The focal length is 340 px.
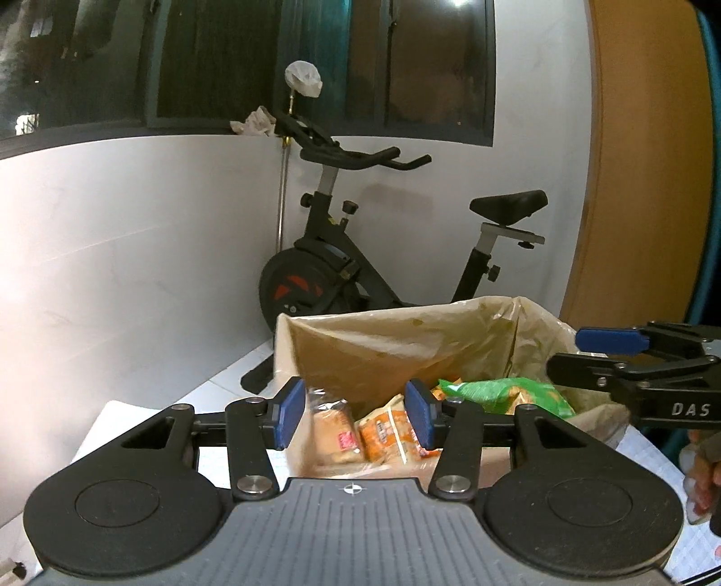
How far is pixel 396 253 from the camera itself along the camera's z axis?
144.2cm

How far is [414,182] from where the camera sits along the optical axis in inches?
52.20

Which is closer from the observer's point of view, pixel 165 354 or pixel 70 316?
pixel 70 316

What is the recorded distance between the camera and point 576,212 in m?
1.006

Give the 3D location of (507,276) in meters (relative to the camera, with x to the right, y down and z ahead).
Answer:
(0.575, -0.106, 1.218)

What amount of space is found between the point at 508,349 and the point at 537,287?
0.933 m

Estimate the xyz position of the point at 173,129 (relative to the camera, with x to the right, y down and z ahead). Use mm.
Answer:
(-671, -632, 971)

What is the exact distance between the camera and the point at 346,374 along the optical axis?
35.2cm

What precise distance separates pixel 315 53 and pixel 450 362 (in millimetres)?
1675

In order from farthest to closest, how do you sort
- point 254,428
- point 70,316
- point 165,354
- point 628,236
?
point 165,354
point 70,316
point 628,236
point 254,428

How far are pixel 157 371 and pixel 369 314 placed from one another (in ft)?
3.358

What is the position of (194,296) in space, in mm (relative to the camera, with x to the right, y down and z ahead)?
(-598, -28, 1138)

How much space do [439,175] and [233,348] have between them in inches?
44.00

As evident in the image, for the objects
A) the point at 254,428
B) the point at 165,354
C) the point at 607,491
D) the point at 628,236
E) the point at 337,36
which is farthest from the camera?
the point at 337,36

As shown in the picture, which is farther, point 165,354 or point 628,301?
point 165,354

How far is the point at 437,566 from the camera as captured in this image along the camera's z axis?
39 mm

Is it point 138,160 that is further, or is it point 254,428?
point 138,160

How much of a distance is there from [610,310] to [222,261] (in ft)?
4.116

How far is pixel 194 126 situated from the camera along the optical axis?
1.043 metres

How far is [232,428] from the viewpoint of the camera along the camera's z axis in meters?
0.081

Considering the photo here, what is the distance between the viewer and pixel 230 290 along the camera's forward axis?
129.9cm

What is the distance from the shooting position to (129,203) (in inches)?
32.53

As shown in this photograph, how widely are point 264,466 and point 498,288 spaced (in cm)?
131.2
